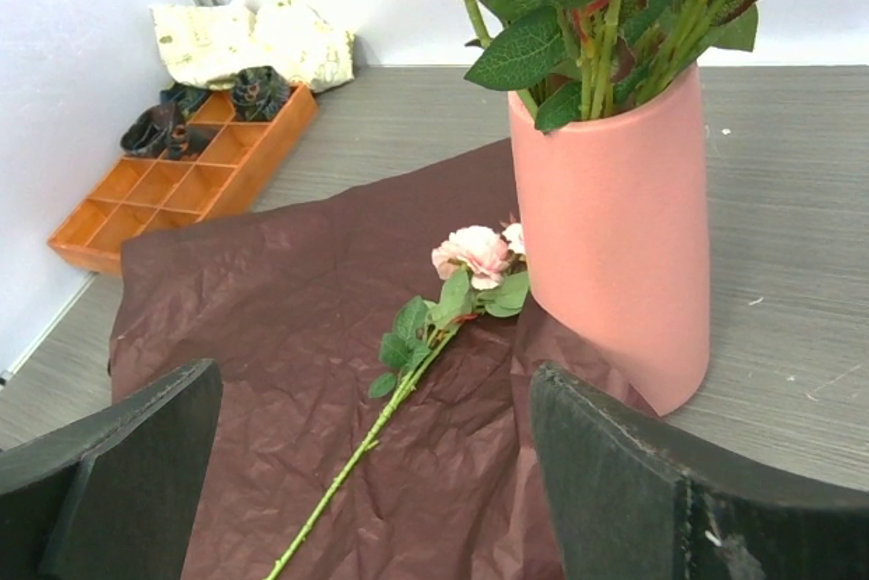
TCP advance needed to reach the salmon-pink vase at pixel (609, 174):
14.8 cm
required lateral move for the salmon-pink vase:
Right
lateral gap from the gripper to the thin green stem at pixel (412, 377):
Right 3.0 cm
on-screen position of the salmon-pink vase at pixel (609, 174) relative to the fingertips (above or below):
Above
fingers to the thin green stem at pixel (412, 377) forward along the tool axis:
21.0 cm
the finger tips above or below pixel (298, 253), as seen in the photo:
Below
